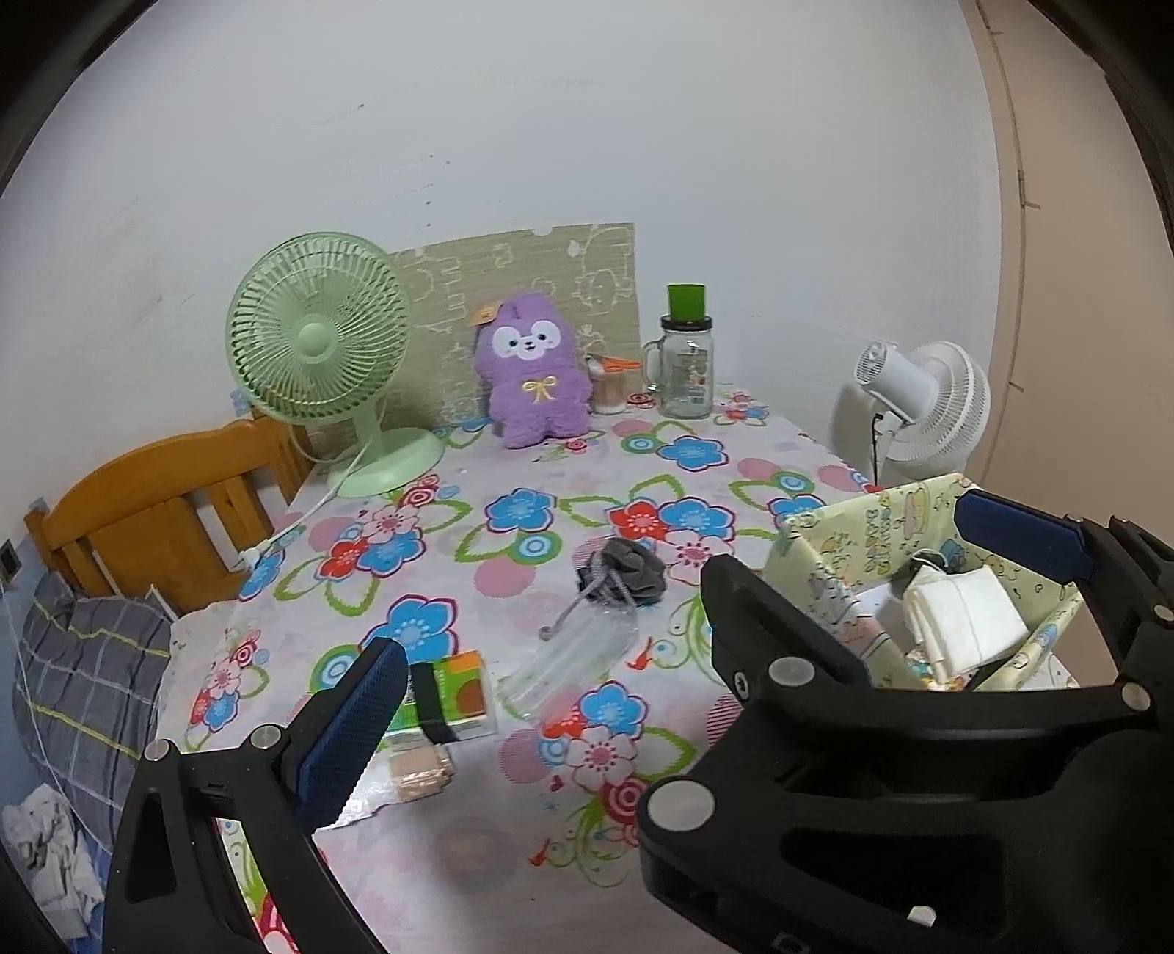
<question>Would the purple plush toy go between two walls 220 mm apart?
A: No B: Yes</question>
<answer>B</answer>
<question>Which one is more distant from the lens: the green desk fan or the green lid?
A: the green desk fan B: the green lid</question>
<answer>B</answer>
<question>Judging from the image, how far is the green lid at (687, 299) from the purple plush toy at (540, 395)?
A: 134 mm B: 408 mm C: 712 mm D: 234 mm</question>
<answer>D</answer>
<question>I want to know how far the purple plush toy is from the camera.
A: 817 mm B: 1183 mm C: 564 mm</question>
<answer>C</answer>
